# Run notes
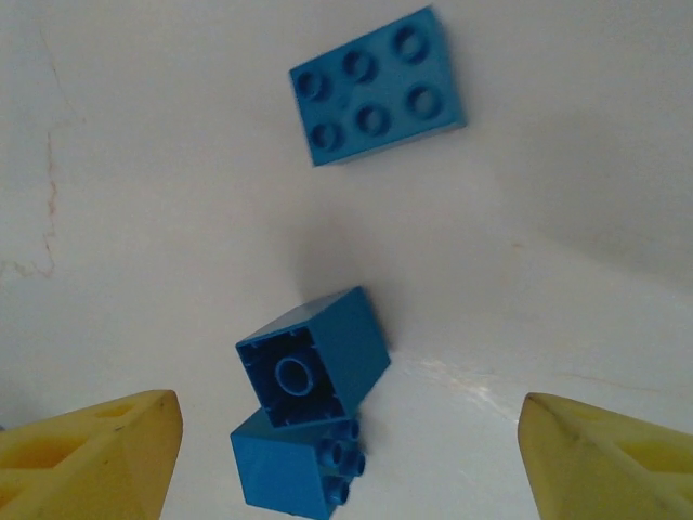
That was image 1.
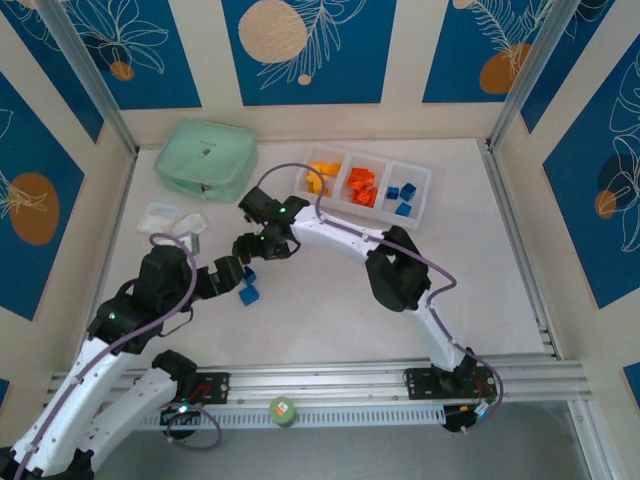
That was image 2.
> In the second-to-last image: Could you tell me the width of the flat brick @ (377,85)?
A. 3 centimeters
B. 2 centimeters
A.
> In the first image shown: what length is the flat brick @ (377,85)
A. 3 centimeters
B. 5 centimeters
B.
